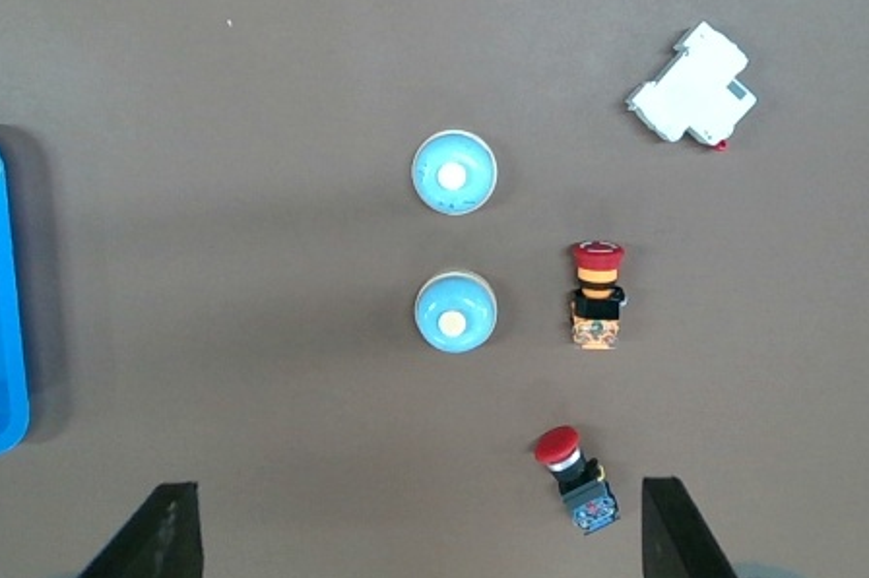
forward gripper travel left to the red-topped button seen at <557, 445>	402 millimetres.
lateral correction for the red-topped button seen at <557, 445>	Right.
